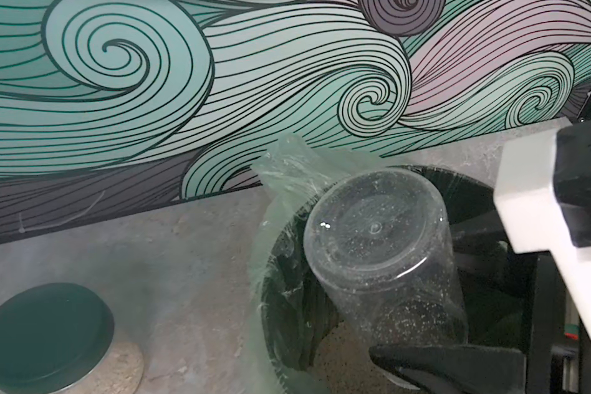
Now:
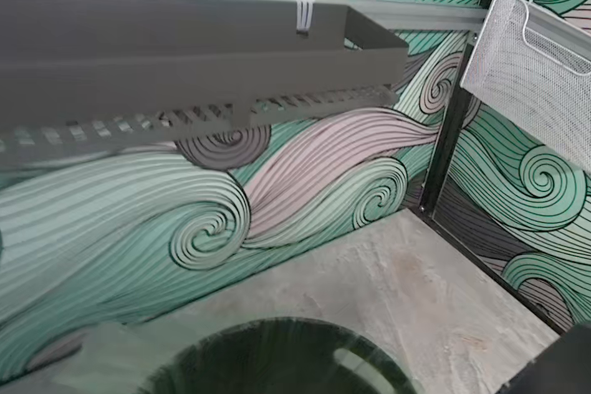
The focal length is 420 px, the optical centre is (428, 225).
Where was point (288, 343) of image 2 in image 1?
[445, 198]
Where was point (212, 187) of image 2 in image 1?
[382, 53]
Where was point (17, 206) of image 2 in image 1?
[228, 39]
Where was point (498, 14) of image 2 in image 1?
out of view
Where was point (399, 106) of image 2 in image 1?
out of view
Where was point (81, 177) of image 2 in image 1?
[278, 19]
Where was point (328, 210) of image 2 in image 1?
[485, 101]
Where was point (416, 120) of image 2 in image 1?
out of view
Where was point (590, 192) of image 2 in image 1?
out of view
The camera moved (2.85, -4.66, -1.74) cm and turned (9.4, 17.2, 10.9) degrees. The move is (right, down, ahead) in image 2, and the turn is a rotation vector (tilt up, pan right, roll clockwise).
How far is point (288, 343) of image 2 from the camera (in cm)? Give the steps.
In image 1: (445, 198)
Lens distortion: small, but non-square pixels can throw off triangulation
Estimated depth: about 33.5 cm
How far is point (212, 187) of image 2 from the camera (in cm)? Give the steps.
In image 1: (382, 53)
Lens distortion: small, but non-square pixels can throw off triangulation
Estimated depth: about 56.3 cm
